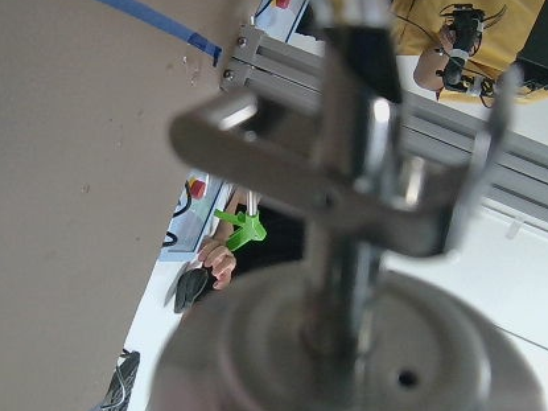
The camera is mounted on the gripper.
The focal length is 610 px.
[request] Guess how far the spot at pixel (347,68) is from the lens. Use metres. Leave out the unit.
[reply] 0.108
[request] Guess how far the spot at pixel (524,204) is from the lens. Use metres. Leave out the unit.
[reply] 0.547
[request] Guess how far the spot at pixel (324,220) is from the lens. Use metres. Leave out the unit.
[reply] 0.121
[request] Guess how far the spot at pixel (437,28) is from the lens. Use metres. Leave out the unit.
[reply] 1.580
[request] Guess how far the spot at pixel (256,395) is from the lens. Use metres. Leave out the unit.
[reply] 0.130
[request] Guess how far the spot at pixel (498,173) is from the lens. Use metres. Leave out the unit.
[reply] 0.546
